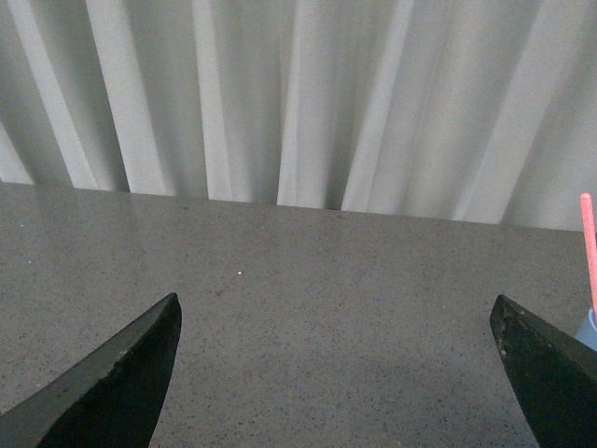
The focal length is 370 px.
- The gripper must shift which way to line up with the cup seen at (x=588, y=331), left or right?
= right
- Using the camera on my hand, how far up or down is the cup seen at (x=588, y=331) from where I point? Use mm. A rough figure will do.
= down: 173
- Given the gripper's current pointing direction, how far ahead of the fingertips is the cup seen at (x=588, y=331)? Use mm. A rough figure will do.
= 161
